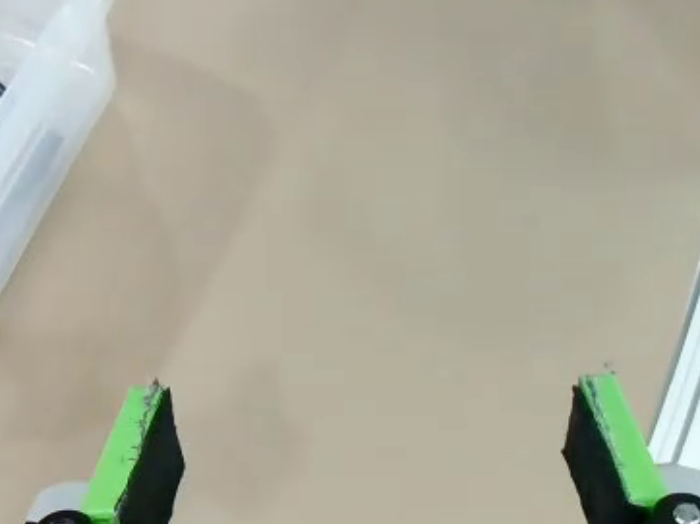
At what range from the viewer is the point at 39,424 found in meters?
0.359

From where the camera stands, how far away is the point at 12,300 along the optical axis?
0.379 metres

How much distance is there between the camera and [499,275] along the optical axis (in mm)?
397

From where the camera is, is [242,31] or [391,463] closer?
[391,463]

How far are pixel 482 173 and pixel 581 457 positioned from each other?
0.982ft

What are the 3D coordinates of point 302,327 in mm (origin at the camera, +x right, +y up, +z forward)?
(-26, -36, 383)

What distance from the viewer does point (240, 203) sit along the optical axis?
0.404 meters

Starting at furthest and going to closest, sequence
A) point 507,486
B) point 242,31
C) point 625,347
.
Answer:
point 242,31 → point 625,347 → point 507,486

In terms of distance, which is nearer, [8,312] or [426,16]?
[8,312]

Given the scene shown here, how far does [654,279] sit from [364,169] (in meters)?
0.189

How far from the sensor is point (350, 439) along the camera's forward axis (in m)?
0.365

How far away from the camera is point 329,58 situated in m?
0.436

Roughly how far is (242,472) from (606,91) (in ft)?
1.090

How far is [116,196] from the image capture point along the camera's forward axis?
1.318 feet

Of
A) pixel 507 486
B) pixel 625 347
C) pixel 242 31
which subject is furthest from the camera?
pixel 242 31

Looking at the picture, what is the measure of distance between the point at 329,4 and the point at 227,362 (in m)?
0.245

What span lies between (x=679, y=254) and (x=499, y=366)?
0.463 ft

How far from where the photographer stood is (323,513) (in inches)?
13.87

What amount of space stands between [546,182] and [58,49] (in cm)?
28.8

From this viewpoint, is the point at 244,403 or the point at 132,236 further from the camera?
the point at 132,236

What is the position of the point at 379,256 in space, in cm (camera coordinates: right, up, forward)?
(1.7, 0.3, 39.7)

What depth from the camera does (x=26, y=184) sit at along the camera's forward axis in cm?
34.6

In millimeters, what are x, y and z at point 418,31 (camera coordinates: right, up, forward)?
(45, 152, 446)
